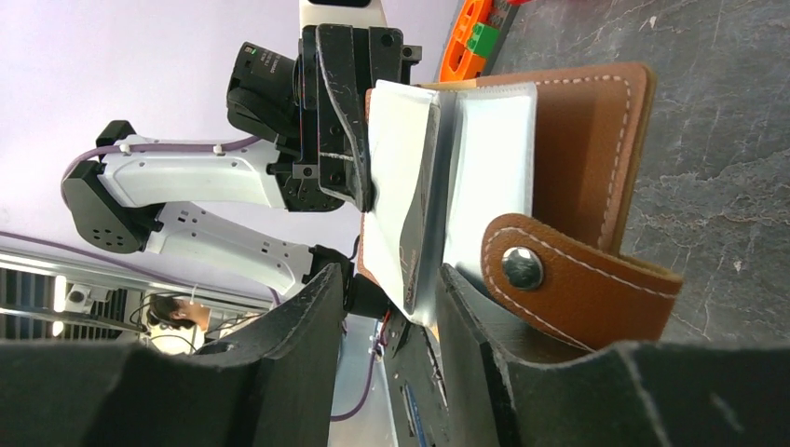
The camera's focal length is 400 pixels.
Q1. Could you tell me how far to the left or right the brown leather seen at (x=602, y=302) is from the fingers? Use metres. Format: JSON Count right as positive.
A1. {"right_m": 0.049}

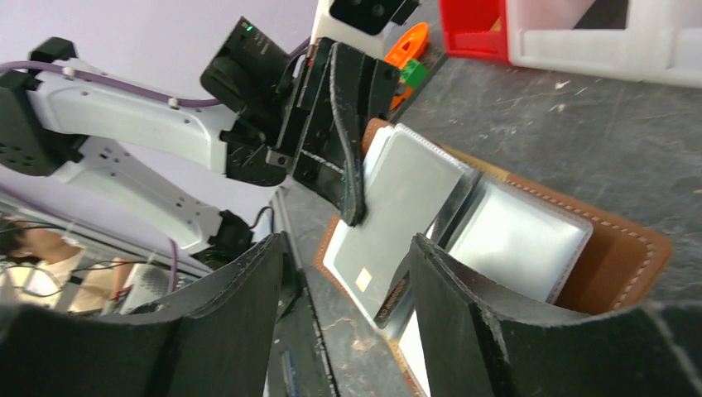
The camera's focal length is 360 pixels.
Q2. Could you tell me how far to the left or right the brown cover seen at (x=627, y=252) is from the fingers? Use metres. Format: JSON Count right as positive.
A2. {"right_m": 0.087}

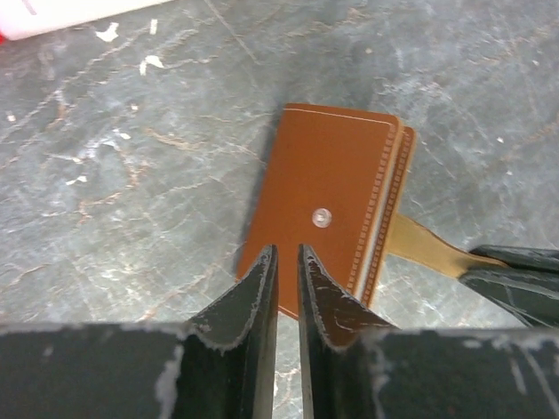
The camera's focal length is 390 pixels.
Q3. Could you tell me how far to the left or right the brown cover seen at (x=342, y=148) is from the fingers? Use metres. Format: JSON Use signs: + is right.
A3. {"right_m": 0.026}

